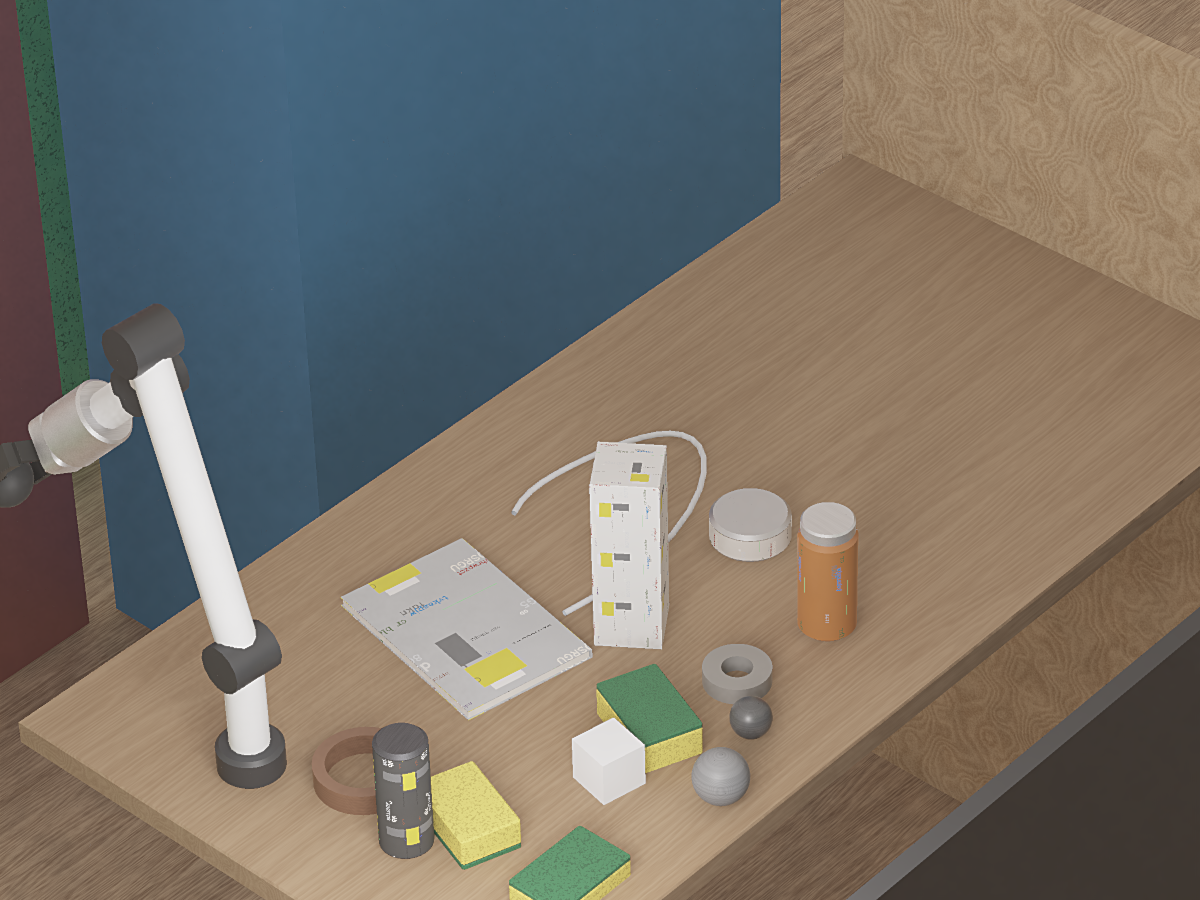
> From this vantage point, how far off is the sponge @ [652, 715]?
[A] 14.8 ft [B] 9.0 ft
A
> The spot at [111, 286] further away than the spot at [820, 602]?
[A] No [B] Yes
B
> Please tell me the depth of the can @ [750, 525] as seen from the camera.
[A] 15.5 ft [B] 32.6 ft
A
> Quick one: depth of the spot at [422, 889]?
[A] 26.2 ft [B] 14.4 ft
B
